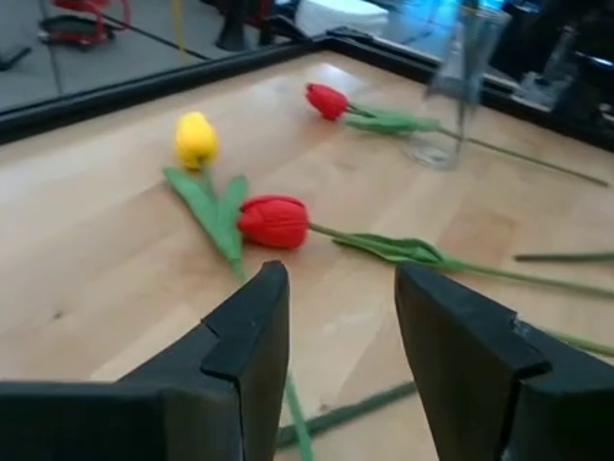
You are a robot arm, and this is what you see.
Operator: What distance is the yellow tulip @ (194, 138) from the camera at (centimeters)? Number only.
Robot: 35.9
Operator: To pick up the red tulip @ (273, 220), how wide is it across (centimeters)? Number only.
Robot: 4.4
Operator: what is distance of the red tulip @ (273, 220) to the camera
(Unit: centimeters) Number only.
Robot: 29.5
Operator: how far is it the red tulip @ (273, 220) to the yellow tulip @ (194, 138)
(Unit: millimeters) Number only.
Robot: 109
